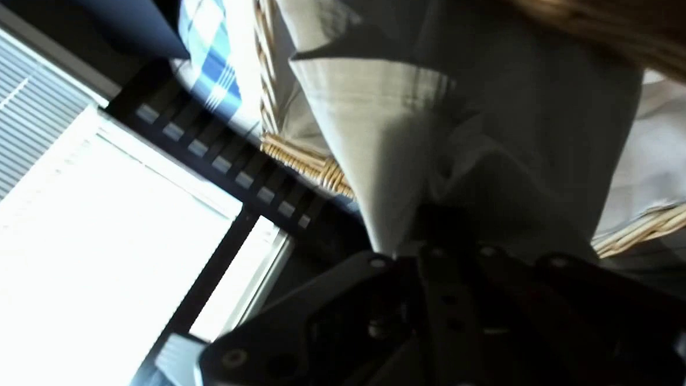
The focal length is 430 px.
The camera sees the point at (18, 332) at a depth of 1235 mm.
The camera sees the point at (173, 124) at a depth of 1549 mm.
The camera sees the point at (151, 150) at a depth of 1510 mm.
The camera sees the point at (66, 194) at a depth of 1380 mm.
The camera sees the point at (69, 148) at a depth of 1401 mm.
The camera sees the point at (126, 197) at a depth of 1468 mm.
